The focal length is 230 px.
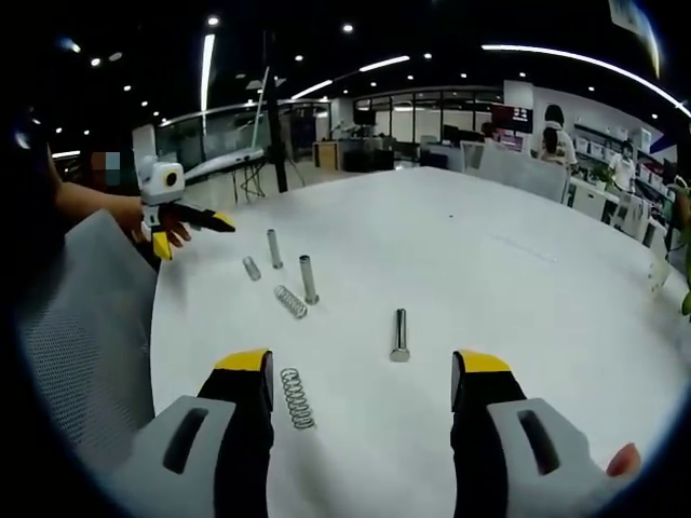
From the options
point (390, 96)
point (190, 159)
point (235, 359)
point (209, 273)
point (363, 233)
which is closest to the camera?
point (235, 359)

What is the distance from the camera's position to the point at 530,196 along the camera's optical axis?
710mm

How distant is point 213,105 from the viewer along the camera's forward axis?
12.578 feet

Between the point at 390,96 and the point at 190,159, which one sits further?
the point at 390,96

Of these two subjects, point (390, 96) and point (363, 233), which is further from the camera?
point (390, 96)

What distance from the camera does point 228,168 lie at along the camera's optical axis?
507 millimetres

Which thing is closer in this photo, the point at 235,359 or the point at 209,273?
the point at 235,359

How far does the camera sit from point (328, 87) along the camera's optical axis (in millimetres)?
4795

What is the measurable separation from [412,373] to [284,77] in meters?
5.98

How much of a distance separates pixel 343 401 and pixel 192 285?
0.937 ft

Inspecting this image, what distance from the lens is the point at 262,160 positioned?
553mm

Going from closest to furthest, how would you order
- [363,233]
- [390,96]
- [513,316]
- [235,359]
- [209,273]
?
[235,359] → [513,316] → [209,273] → [363,233] → [390,96]

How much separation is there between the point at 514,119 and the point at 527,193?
113.69 inches

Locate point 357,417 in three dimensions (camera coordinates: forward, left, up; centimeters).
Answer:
(14.1, -0.3, -12.1)

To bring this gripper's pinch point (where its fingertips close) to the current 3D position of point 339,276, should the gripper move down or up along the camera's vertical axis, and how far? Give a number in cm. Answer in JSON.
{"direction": "up", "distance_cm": 3.4}

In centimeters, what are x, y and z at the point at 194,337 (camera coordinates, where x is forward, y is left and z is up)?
(20.4, 18.2, -9.3)

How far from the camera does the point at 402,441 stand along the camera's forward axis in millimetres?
120

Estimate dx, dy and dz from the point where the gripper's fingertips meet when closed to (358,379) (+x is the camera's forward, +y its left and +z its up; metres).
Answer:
(0.046, 0.000, -0.041)

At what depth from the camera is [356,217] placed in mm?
491

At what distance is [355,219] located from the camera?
48.1 centimetres

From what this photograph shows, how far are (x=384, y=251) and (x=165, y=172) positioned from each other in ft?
1.22

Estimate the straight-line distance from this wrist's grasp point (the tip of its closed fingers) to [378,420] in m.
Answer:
0.06

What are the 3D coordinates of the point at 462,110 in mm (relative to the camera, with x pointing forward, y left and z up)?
(4040, -2477, 3315)

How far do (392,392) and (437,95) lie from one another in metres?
6.01

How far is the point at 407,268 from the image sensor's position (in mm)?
313

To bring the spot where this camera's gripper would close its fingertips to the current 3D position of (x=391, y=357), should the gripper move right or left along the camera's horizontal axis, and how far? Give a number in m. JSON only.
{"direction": "right", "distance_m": 0.029}

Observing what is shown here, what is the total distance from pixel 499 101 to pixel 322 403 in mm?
5660
